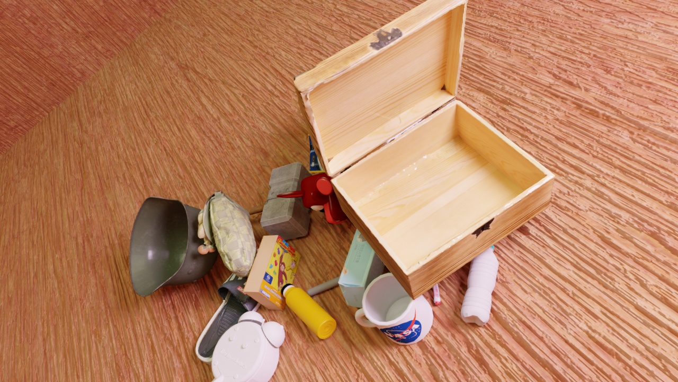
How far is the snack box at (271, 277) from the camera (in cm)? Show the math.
Endpoints: (285, 240), (261, 305)
True size ≈ 14.2 cm
Size in pixels = √((285 − 261)² + (305 − 240)²) = 69 px
Focal length ≈ 490 px
Distance from the camera = focal length × true size / size in pixels = 490 × 14.2 / 69 = 100.8 cm
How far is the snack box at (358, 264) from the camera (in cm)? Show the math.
Endpoints: (369, 244), (347, 305)
True size ≈ 12.0 cm
Size in pixels = √((369 − 347)² + (305 − 244)²) = 65 px
Distance from the camera = focal length × true size / size in pixels = 490 × 12.0 / 65 = 90.5 cm
